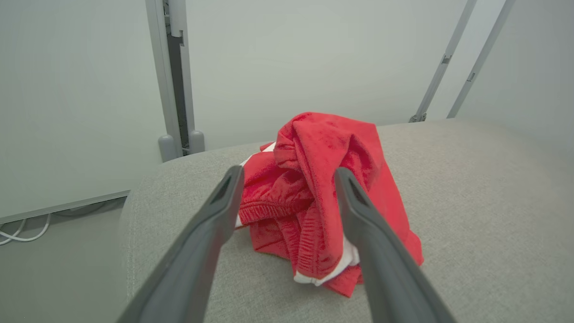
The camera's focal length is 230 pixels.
If I'm looking through this camera, how far away is the clothing at pixel 322,192?
[A] 15.3 centimeters
[B] 26.8 centimeters
[C] 47.0 centimeters
[D] 82.2 centimeters
[A]
depth from camera for the seat at pixel 487,206
[A] 32.9 centimeters
[B] 3.6 centimeters
[C] 7.6 centimeters
[D] 15.8 centimeters
[A]
From the camera, how far is the surface at 236,294?
[A] 20.9 centimeters
[B] 10.6 centimeters
[A]
What is the depth separation between the surface at 359,151 and the surface at 149,33, the farther of the two?
[A] 30.9 centimeters
[B] 139.8 centimeters
[C] 65.7 centimeters
[A]
